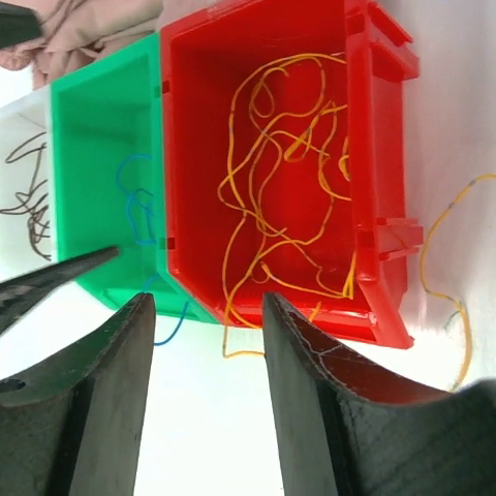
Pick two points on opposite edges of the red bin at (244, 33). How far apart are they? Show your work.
Actual span ≈ 12.8 cm
Opposite edges: (165, 177), (403, 171)
Apparent span = sqrt((403 - 165)^2 + (177 - 171)^2) = 238 px
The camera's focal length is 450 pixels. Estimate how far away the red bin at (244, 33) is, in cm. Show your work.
Distance from the camera = focal length * actual span / apparent span = 450 * 12.8 / 238 = 24.2 cm
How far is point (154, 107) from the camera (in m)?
0.26
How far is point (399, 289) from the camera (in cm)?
22.9
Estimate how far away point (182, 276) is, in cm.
25.7
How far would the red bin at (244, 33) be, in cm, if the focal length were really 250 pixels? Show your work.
Distance from the camera = focal length * actual span / apparent span = 250 * 12.8 / 238 = 13.4 cm
